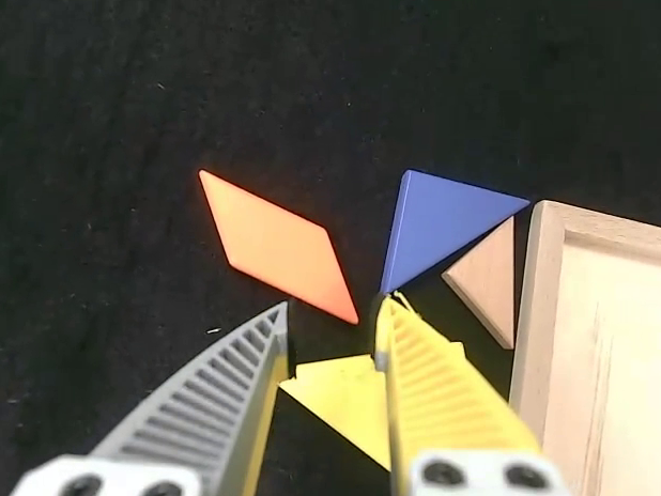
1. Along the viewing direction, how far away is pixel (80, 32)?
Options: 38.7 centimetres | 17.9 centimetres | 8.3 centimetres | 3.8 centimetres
17.9 centimetres
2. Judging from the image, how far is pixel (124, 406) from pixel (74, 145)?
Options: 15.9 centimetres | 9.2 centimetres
9.2 centimetres
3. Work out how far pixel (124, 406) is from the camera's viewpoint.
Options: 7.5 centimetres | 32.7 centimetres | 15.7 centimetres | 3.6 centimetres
15.7 centimetres
